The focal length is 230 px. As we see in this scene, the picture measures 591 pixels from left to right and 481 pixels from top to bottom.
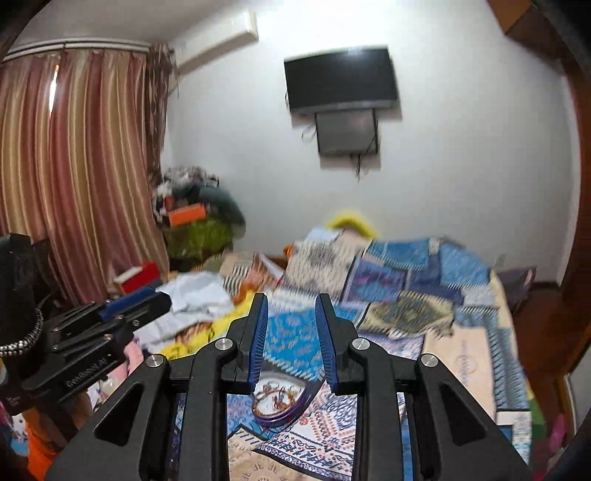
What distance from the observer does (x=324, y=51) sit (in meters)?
1.15

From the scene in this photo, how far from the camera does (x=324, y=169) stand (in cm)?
150.8

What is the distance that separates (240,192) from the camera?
183.9 centimetres

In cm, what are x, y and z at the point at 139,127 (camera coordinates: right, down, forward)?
(-135.3, -107.7, 155.7)

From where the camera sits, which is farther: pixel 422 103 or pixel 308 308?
pixel 422 103

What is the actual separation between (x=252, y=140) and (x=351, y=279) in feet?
4.52

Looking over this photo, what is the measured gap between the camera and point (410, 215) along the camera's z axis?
1.38 meters

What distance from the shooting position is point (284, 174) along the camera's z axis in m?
1.64

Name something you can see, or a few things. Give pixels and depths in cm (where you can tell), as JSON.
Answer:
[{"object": "bed", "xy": [462, 355], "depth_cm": 30.7}, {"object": "striped curtain", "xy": [74, 167]}, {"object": "tray", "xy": [286, 410], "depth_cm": 27.5}]

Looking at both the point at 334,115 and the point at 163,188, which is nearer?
the point at 334,115

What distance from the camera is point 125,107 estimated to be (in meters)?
1.34

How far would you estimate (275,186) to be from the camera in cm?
170.1

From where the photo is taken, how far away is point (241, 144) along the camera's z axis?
66.09 inches

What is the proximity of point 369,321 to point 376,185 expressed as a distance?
1.14m

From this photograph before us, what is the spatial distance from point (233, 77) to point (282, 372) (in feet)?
6.56

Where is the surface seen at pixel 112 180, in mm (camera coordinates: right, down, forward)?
(-1409, -523, 1381)

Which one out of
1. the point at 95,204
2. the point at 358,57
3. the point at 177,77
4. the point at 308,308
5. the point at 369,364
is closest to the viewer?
the point at 369,364

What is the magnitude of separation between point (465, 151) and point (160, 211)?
7.509ft
